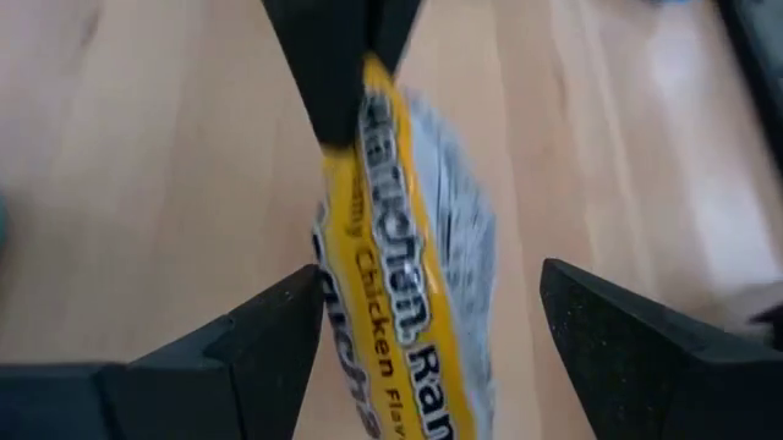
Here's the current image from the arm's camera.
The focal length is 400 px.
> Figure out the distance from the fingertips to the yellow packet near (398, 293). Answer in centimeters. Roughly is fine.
2 centimetres
